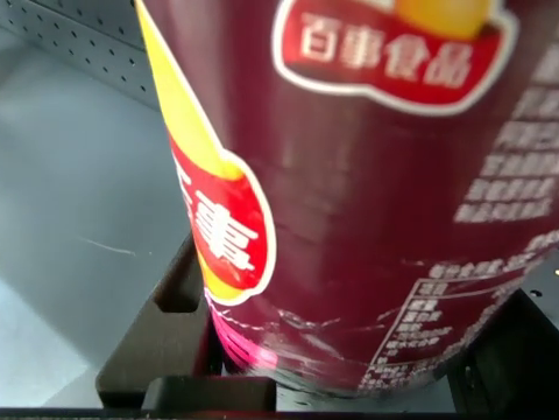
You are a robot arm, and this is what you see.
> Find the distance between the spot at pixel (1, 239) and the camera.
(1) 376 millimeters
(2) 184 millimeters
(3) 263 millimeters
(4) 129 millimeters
3
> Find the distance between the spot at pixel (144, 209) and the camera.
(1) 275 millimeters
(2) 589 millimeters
1
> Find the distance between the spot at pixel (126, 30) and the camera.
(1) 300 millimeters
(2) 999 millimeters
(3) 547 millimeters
1
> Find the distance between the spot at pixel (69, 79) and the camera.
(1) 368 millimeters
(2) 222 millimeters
1
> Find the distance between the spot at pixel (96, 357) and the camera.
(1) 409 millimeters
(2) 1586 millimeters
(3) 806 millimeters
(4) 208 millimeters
4
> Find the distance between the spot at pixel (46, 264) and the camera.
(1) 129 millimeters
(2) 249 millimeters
2
